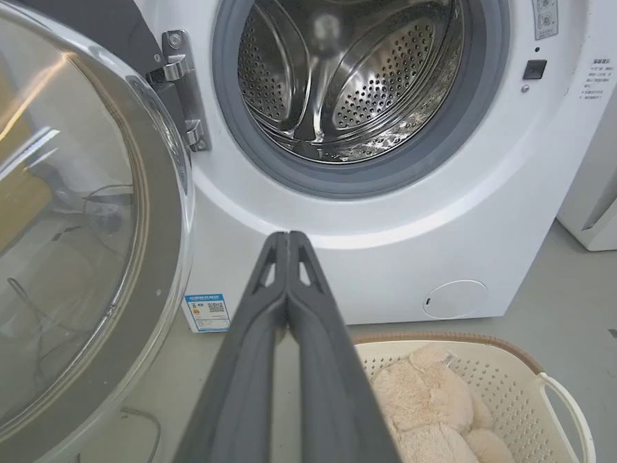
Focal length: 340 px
[INFO] lens-to-point x=418, y=411 distance: 44.0 centimeters
[INFO] point x=52, y=190 distance from lens: 23.9 centimeters
[INFO] Distance (point x=357, y=239, point x=52, y=190): 39.2 centimeters
[INFO] which farther point x=203, y=41 or point x=357, y=239: Point x=357, y=239
